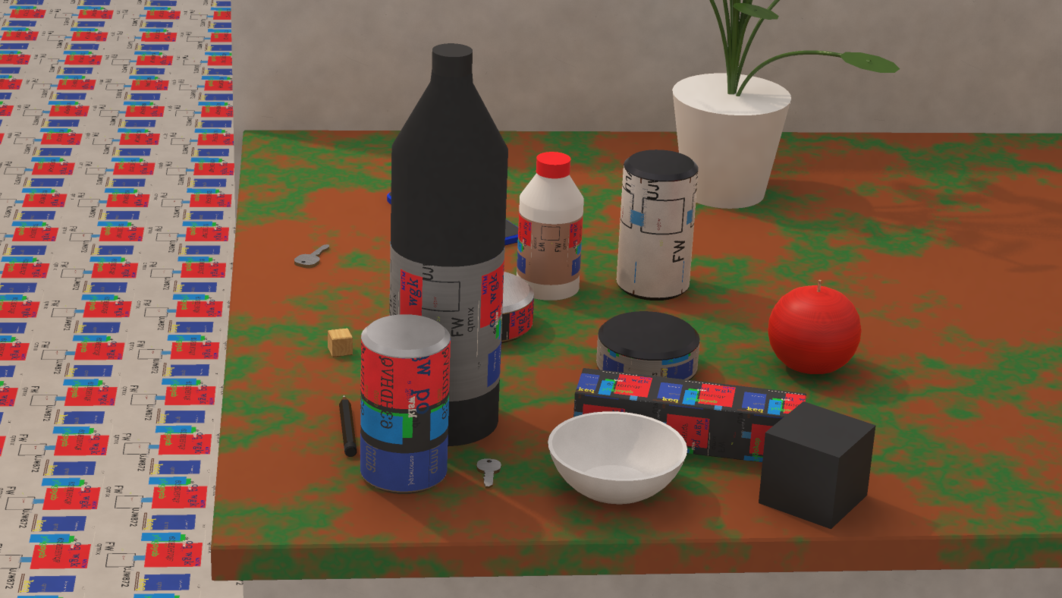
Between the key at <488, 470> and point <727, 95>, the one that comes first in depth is the key at <488, 470>.
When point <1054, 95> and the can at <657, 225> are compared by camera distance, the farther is point <1054, 95>.
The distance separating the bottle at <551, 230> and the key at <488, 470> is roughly 0.32 m.
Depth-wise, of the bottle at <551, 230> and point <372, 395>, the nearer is point <372, 395>.
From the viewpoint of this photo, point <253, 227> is 2.08 m away.
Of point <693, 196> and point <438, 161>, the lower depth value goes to point <438, 161>.
